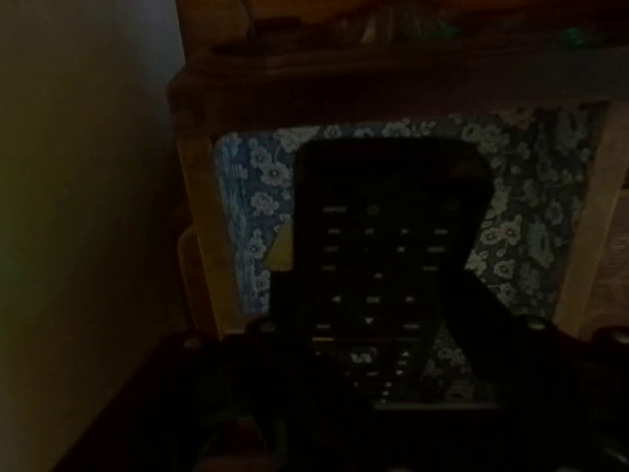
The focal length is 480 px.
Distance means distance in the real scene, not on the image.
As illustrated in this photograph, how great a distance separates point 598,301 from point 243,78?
302mm

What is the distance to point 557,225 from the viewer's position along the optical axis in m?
0.22

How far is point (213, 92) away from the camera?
16.9 cm

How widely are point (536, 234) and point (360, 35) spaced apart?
132 millimetres

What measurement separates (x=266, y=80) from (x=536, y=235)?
157 mm

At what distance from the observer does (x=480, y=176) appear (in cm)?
12.7

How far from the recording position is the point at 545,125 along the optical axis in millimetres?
226

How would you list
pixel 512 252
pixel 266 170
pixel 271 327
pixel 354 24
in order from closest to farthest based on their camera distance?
pixel 271 327, pixel 354 24, pixel 266 170, pixel 512 252

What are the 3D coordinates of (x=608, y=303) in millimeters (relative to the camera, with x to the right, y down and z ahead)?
(204, 47, 348)

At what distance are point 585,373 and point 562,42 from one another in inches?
4.70

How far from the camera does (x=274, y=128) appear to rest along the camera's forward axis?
176 mm

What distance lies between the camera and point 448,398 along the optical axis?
29.5 centimetres

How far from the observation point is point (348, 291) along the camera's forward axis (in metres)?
0.15

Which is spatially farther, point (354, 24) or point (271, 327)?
point (354, 24)

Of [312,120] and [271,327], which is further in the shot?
[312,120]

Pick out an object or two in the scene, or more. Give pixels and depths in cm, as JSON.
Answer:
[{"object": "remote", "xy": [382, 242], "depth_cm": 13.7}]

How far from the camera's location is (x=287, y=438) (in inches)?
4.06

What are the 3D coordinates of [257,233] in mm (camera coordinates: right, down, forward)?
(-31, -2, 259)
